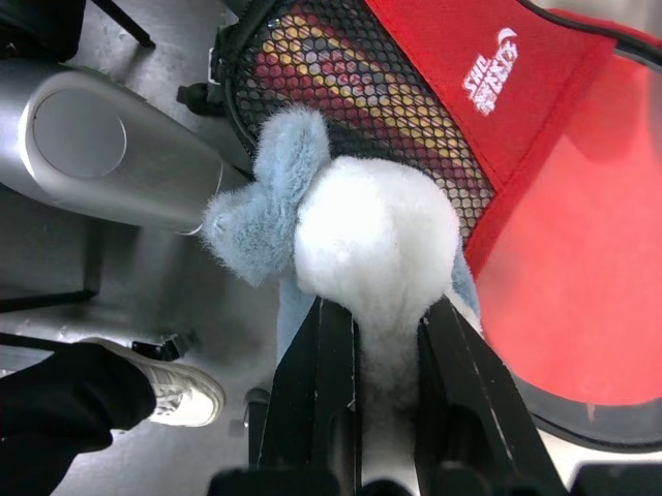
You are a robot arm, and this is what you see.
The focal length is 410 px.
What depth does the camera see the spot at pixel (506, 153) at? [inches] Depth: 5.7 inches.
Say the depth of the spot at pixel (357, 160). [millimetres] I'd say 81 millimetres.
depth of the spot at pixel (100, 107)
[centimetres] Depth: 27.3 centimetres.
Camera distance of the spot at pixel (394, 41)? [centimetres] It's 12.7 centimetres away.
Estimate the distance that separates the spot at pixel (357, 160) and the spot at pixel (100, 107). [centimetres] About 26.0 centimetres, straight-line.
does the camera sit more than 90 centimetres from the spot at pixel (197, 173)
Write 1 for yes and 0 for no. 0
